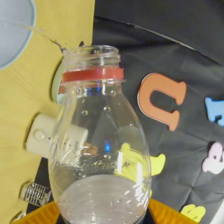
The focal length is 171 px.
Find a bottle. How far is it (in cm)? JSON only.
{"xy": [100, 156], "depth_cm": 8.6}
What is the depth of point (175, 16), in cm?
73.0
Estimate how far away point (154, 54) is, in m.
0.94
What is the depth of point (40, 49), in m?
0.38
